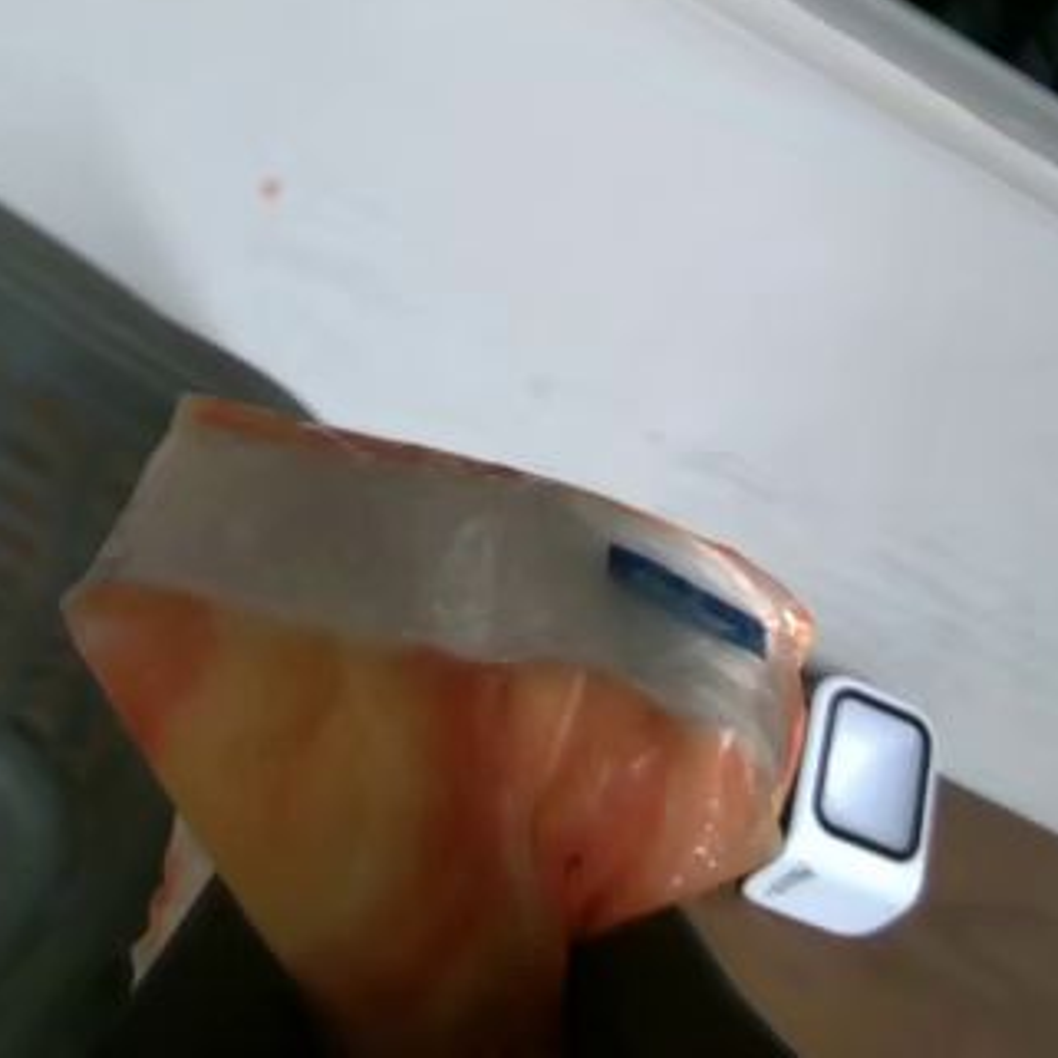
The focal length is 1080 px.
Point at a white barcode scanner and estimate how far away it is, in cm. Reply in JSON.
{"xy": [845, 875], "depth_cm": 56.8}
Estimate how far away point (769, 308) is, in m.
0.505
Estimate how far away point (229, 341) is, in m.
0.616
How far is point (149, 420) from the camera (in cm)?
31.7
